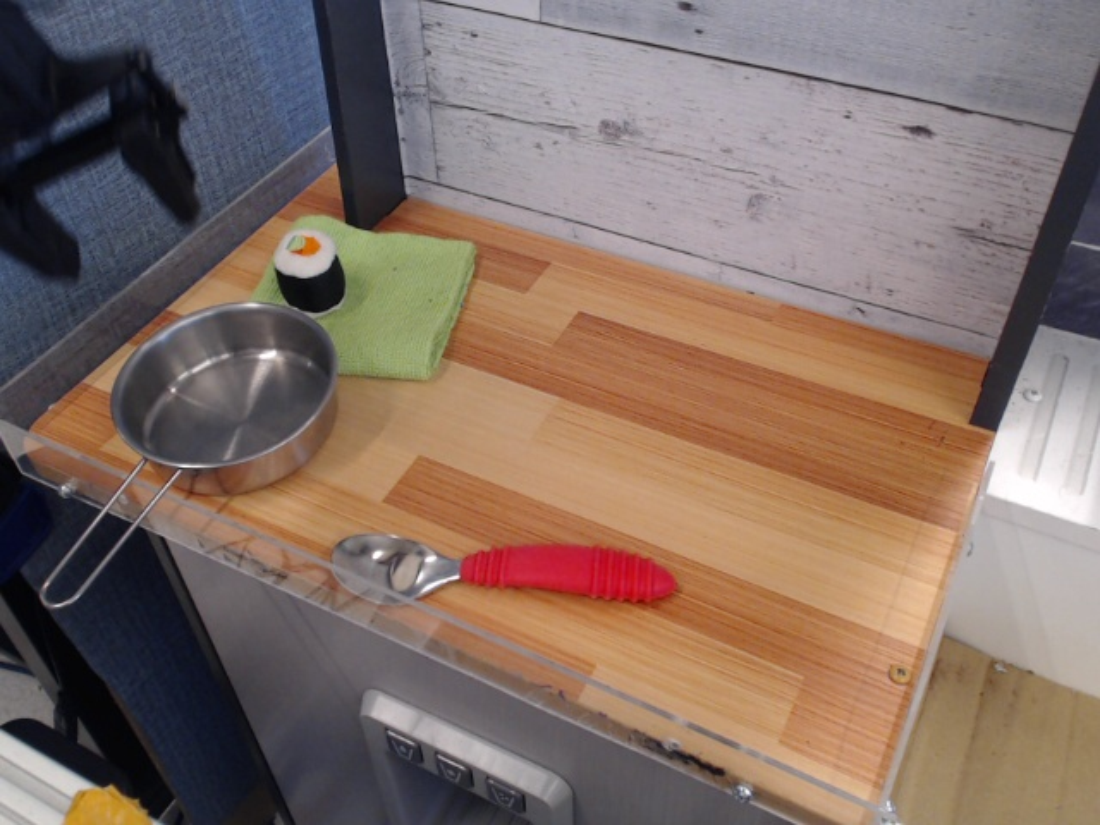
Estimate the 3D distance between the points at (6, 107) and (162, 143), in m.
0.051
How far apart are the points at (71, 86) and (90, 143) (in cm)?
2.1
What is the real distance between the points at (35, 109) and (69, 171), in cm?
3.2
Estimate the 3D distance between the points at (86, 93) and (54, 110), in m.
0.013
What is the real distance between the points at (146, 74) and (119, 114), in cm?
1.8
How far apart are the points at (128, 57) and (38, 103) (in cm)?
3.4
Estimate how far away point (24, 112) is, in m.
0.355
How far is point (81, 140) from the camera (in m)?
0.379
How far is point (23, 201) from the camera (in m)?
0.399
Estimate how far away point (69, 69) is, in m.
0.371
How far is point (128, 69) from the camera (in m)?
0.360
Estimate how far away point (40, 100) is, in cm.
35.6
